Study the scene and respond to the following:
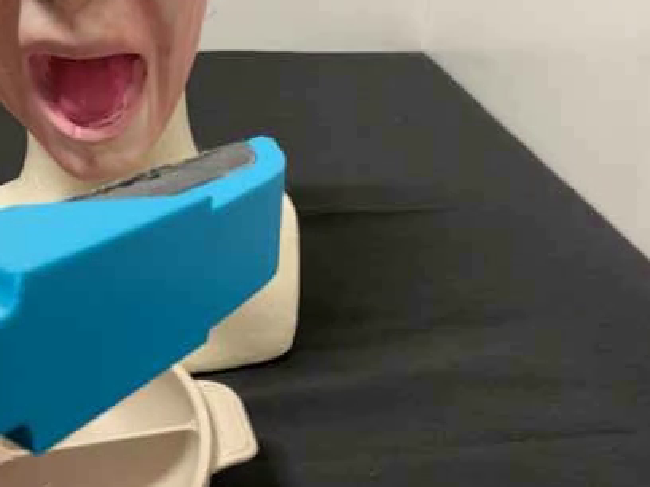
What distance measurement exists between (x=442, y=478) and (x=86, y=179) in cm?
21.7

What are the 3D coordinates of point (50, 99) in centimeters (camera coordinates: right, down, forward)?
(-11.4, -6.0, 28.3)

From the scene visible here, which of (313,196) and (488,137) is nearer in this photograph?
(313,196)

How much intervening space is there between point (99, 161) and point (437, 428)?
0.696 ft

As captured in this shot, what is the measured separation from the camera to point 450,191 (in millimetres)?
598

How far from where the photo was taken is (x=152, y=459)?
0.29 meters

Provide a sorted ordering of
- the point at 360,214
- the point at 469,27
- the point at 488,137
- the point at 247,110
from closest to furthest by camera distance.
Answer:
the point at 360,214 → the point at 488,137 → the point at 247,110 → the point at 469,27

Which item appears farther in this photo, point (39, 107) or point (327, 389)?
point (327, 389)

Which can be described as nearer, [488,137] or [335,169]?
[335,169]

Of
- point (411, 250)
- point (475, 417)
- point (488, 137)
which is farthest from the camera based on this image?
point (488, 137)

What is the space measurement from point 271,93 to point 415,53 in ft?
0.85

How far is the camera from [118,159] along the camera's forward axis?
303mm

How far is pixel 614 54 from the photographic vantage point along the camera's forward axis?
1.826 ft

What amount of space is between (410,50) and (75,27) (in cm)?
79.0

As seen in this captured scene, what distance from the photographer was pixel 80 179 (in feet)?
1.01

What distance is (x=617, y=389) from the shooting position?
385mm

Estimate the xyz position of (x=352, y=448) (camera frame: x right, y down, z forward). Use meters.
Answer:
(0.014, 0.102, 0.338)

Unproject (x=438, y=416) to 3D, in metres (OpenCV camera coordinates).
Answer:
(0.060, 0.091, 0.361)

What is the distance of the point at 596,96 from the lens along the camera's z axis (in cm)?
57.6

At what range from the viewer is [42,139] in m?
0.30

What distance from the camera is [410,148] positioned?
0.68 metres

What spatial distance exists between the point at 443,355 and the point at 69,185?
229mm

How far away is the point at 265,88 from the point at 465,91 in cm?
24.0
